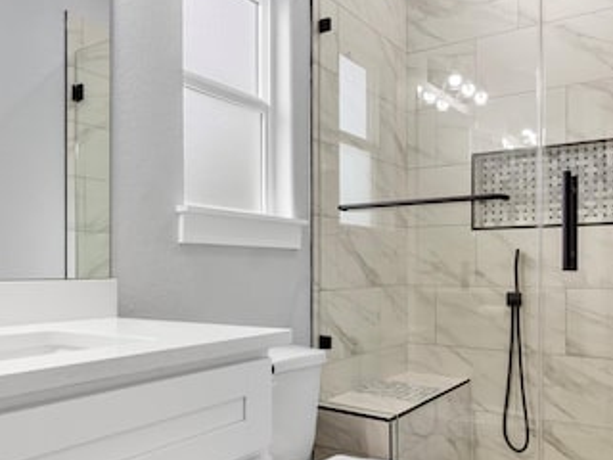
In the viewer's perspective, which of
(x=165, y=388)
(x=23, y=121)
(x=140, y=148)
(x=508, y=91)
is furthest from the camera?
(x=508, y=91)

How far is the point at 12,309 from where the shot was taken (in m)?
1.27

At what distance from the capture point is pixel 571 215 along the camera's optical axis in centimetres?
222

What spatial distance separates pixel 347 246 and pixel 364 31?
0.89 m

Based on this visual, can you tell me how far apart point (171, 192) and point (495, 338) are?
1.40 metres

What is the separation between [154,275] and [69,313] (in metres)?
0.29

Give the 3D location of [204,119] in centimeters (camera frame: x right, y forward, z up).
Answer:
(-32, 195, 35)

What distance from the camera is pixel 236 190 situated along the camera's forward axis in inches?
82.9

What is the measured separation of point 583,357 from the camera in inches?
97.0

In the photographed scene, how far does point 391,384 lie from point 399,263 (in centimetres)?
48

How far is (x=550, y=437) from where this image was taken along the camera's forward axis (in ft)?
7.98

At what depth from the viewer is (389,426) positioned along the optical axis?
2053mm

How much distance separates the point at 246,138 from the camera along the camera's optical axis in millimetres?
2163

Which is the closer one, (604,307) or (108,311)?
(108,311)

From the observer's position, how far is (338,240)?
2428 mm

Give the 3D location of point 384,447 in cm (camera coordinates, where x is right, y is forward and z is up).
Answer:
(25, 205, -72)

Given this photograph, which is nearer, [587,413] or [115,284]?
[115,284]

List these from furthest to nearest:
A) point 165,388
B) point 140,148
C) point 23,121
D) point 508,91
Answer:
point 508,91
point 140,148
point 23,121
point 165,388

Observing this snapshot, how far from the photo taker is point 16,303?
1278 mm

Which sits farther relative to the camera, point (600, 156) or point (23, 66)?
point (600, 156)

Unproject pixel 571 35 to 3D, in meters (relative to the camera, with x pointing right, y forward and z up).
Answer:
(1.03, 2.46, 0.76)

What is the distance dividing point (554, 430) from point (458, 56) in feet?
4.96

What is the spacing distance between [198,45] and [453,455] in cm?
172
